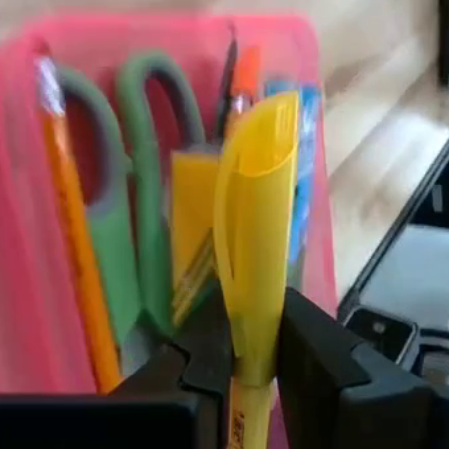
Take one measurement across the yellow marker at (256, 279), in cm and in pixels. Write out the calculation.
Actual span ≈ 1.3 cm
Edges: (219, 276), (285, 282)
Span in the image = √((285 − 219)² + (282 − 276)²) = 66 px
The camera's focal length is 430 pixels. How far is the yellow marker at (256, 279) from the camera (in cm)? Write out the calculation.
Distance = focal length × actual span ÷ span in the image = 430 × 1.3 ÷ 66 = 8.5 cm
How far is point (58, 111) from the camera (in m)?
0.12
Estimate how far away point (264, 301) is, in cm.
8.5
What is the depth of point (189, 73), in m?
0.18
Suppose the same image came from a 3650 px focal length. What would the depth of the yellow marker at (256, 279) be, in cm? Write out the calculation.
Distance = focal length × actual span ÷ span in the image = 3650 × 1.3 ÷ 66 = 71.9 cm
